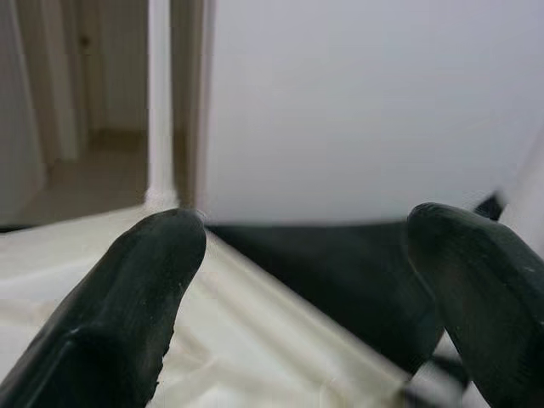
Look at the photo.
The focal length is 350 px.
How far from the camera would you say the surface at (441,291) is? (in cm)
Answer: Around 8.1 centimetres.
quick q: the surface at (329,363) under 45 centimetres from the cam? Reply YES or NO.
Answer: YES.
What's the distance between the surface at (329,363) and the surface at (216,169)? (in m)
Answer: Around 0.355 metres.
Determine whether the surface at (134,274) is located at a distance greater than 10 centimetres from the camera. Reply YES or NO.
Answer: NO.
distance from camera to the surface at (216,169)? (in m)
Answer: Around 0.577 metres.
